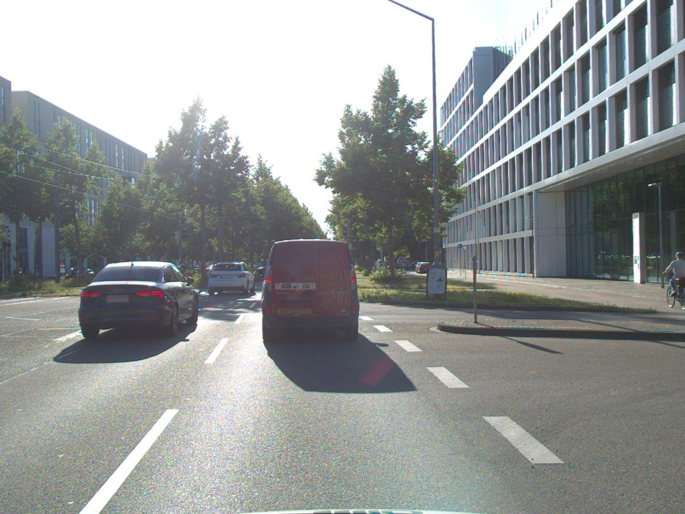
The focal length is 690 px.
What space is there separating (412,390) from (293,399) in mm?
1411

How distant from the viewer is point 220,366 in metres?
9.62

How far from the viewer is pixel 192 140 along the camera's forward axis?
129ft

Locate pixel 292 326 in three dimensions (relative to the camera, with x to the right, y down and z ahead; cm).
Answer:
(-84, 110, 1159)

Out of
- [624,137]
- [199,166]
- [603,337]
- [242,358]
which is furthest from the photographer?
[199,166]

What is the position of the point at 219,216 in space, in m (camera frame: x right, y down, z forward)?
(-7.57, -2.40, 42.35)

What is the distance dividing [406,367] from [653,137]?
28.6m

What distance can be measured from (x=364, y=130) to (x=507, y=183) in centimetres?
2953

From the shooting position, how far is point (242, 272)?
29.4 meters

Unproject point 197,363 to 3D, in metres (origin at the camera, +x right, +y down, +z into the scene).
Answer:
(-2.08, 1.45, 9.86)

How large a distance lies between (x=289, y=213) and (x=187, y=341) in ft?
196

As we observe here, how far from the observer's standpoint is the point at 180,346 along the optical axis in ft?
38.6

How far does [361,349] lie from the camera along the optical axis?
11260 millimetres

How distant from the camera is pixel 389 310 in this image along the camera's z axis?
20300mm

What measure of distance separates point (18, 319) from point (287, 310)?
31.4ft

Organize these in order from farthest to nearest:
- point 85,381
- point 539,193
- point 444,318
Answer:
point 539,193 > point 444,318 > point 85,381

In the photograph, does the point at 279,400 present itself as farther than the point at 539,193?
No

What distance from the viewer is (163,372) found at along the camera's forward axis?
9.16m

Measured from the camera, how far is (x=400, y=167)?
37268 mm

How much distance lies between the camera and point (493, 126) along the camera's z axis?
225ft

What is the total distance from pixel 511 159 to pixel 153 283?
54587 millimetres

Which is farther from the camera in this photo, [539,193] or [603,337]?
[539,193]
